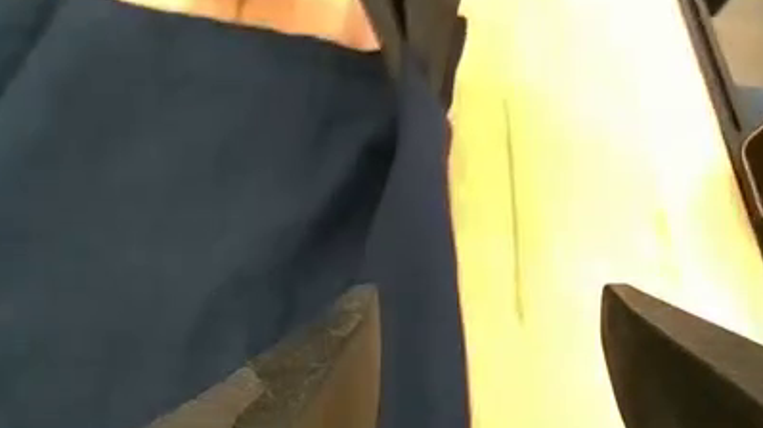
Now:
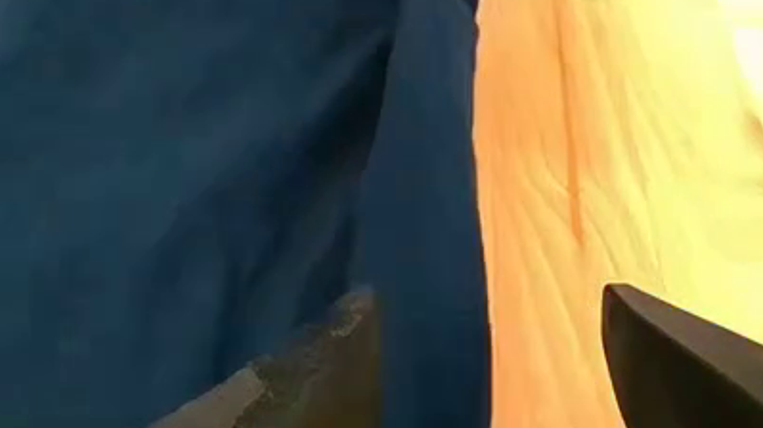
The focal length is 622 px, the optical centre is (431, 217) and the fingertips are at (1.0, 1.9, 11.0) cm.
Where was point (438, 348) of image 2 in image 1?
[426, 389]
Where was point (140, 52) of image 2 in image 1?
[149, 137]
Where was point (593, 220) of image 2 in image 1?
[533, 298]
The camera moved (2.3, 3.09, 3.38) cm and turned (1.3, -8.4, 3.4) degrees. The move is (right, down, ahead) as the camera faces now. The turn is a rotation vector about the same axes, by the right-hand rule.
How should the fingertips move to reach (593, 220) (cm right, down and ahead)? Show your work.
Match in image 1: (533, 298)
Lens distortion: small
Corrected for the turn = (533, 298) rotated by (-1.3, 8.4, -3.4) degrees = (635, 306)
Parallax in y = 306 - 220 = 86 px
Pixels from centre = 306 - 217 = 89 px
Depth = (focal length × move down - pixels from centre × move ahead) / parallax = (622 × 3.09 - 89 × 3.38) / 86 = (1921.98 - 300.82) / 86 = 1621.16 / 86 = 18.9 cm
Right of the camera = (x - centre x) × depth / focal length = (593 - 431) × 18.9 / 622 = 4.9 cm
Down from the camera = (y - centre y) × depth / focal length = (220 - 217) × 18.9 / 622 = 0.1 cm
From the fingertips = (right, down, depth) - fingertips = (4.9, 0.1, 18.9) - (1.0, 1.9, 11.0) = (3.9, -1.8, 7.9) cm
Is that point where the fingertips would close? no
